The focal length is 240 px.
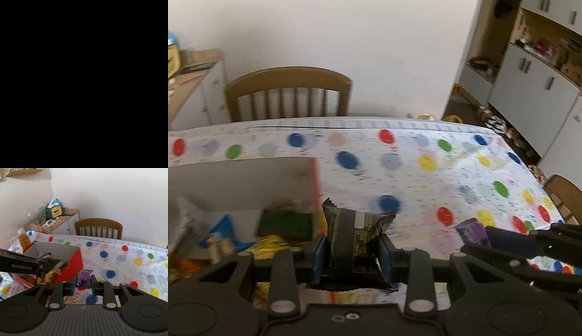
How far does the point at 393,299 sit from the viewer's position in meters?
0.286

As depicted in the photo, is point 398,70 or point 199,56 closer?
point 199,56

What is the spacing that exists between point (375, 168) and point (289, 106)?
0.533 meters

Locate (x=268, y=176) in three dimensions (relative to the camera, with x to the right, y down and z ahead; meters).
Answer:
(-0.149, 0.010, 0.309)

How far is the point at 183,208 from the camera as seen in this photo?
9.95 inches

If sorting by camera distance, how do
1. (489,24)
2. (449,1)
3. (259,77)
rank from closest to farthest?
(259,77)
(449,1)
(489,24)

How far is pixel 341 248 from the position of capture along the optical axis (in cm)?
12.3

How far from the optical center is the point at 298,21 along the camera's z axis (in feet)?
2.845

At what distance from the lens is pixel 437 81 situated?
128.7 cm

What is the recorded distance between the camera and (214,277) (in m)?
0.070

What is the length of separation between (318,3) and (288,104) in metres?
0.501

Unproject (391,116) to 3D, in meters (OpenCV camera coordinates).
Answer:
(0.104, -0.308, 1.384)

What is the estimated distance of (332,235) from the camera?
12.9cm

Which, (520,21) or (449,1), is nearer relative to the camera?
(449,1)

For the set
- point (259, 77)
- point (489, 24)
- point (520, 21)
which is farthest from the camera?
point (489, 24)

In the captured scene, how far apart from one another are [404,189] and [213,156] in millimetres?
404

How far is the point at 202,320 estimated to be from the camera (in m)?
0.041

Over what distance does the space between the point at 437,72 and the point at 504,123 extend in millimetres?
1484

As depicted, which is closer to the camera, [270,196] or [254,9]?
[270,196]

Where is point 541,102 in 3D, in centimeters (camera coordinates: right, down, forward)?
(158.2, -63.8, 174.1)

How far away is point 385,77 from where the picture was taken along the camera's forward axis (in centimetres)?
119.2

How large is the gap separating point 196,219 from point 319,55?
96.9cm

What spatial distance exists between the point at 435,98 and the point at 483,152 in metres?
0.864
